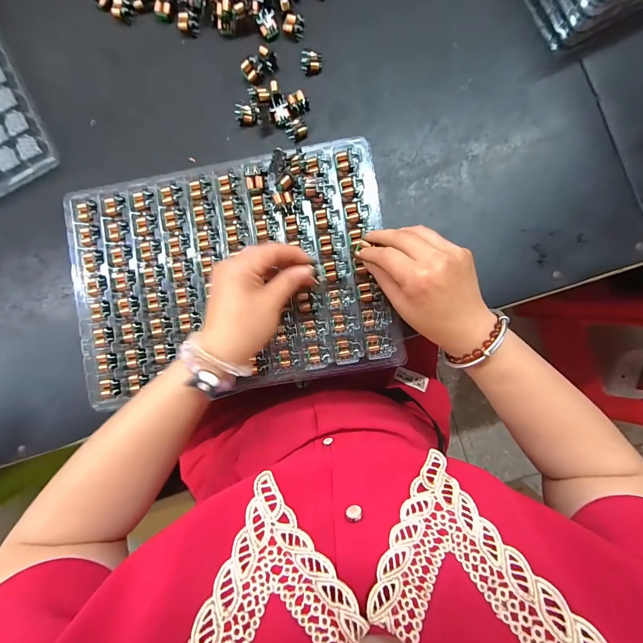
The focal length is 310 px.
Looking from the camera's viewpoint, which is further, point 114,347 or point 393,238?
point 114,347

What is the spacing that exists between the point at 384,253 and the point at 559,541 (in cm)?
23.5

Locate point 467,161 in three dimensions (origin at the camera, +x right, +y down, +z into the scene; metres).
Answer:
(0.162, -0.178, 0.344)

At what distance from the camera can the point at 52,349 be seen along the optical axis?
1.181 feet

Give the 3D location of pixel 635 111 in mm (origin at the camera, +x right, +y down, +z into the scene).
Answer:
(339, -226, 333)

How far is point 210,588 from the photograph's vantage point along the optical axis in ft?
0.551

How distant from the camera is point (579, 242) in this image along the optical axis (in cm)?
33.3

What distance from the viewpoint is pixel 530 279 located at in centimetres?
33.5

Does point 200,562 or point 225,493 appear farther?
point 225,493

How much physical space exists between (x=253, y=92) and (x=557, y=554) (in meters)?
0.487

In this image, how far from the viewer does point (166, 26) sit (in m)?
0.368

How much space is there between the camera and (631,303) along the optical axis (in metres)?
0.678

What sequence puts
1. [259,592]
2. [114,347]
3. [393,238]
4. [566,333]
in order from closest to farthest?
[259,592]
[393,238]
[114,347]
[566,333]

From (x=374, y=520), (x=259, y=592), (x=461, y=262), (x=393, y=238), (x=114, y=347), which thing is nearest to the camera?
(x=259, y=592)

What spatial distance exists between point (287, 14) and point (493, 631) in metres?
0.554

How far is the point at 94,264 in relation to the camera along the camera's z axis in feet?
1.099

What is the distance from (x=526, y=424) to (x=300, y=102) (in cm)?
40.2

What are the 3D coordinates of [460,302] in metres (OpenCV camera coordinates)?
(0.110, -0.015, 0.245)

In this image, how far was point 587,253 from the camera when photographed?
33.1cm

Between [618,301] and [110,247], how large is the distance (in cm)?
98.0

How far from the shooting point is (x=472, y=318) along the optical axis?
0.830ft

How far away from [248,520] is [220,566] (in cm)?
2.7

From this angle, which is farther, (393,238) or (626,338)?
(626,338)
